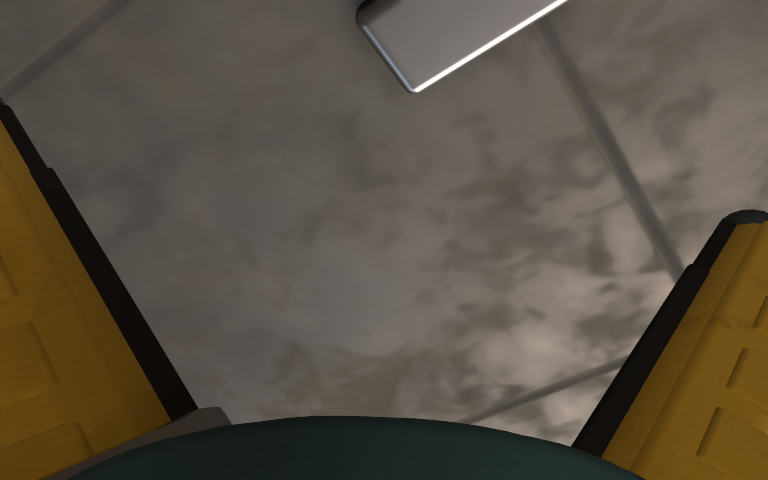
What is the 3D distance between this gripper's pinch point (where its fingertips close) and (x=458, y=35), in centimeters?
15.0

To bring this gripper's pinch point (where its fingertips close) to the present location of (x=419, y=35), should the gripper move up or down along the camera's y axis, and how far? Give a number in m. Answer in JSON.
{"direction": "up", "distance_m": 0.071}

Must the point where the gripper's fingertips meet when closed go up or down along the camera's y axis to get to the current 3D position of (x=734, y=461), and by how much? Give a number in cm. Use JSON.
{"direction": "down", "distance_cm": 2.6}

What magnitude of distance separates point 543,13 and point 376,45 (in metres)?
0.06

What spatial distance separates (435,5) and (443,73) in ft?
0.09

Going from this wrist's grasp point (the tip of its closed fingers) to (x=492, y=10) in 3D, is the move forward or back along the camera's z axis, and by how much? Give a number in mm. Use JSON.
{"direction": "forward", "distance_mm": 123}

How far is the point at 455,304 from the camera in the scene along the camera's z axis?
1.167 feet

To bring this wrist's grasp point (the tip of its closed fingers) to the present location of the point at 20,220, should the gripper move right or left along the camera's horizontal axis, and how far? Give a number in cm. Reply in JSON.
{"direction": "left", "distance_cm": 4.0}

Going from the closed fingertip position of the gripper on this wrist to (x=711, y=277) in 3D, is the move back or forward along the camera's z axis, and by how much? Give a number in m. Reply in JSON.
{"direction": "back", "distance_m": 0.019}

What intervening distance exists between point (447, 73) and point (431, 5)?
1.07 inches

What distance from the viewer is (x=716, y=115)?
0.931 ft

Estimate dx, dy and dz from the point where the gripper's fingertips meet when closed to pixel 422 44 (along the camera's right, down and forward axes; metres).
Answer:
(0.016, -0.069, 0.131)

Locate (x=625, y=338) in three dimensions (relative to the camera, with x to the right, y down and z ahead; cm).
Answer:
(13.1, 5.4, 37.2)

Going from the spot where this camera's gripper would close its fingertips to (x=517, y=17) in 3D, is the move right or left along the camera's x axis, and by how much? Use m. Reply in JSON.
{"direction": "right", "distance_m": 0.049}

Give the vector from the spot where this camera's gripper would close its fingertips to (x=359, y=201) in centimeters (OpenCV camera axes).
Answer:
(-0.9, -1.5, 19.5)

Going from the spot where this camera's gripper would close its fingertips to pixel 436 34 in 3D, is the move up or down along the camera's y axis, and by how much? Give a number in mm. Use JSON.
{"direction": "up", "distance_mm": 71}

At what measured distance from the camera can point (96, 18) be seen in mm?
258

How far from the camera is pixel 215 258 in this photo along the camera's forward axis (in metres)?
0.34

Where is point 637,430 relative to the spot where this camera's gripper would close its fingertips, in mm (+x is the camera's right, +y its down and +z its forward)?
(29, 23, -45)

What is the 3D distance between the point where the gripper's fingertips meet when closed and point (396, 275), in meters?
0.23
